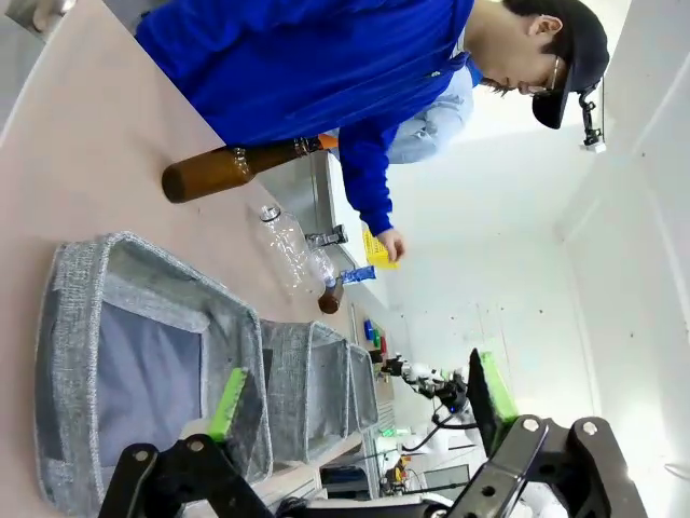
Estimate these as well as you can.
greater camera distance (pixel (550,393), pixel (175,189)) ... Pixel (550,393)
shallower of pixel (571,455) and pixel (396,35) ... Pixel (571,455)
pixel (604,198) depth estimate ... 2.35 m
